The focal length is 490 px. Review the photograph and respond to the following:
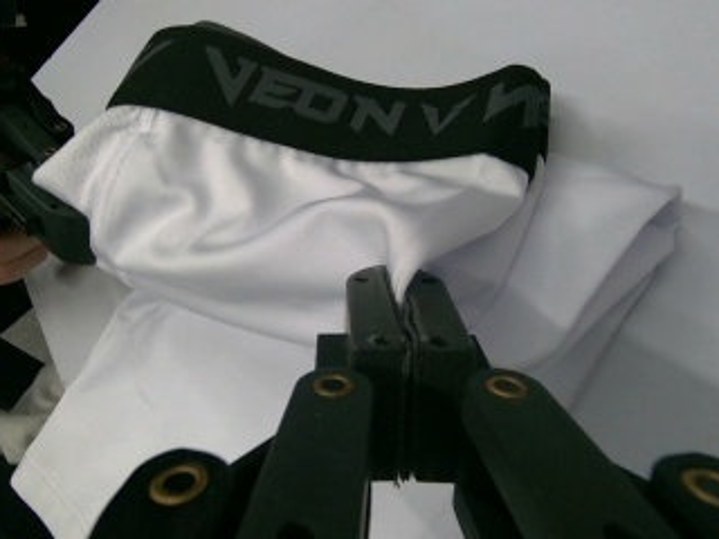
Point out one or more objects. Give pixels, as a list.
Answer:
- waistband (349, 106)

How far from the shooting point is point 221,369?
19.5cm

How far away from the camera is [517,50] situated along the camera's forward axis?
0.638 ft

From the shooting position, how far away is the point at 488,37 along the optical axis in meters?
0.206

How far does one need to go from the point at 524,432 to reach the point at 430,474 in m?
0.024

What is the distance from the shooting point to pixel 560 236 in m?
0.124

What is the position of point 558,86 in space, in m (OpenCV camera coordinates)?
(0.072, -0.066, 0.178)

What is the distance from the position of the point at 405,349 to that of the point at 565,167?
3.48 inches

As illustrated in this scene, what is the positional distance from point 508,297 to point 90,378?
0.206 m

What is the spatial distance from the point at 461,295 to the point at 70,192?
0.135 metres

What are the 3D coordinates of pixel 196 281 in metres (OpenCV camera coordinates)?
(-0.049, 0.004, 0.146)

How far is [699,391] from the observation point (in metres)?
0.119

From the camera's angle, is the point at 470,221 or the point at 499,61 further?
the point at 499,61

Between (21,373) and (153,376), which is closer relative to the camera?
(153,376)

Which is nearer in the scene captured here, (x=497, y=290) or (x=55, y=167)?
(x=497, y=290)

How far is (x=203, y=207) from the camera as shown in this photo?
15.1 centimetres

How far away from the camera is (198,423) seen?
18.8 centimetres

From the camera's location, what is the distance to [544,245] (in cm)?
12.6
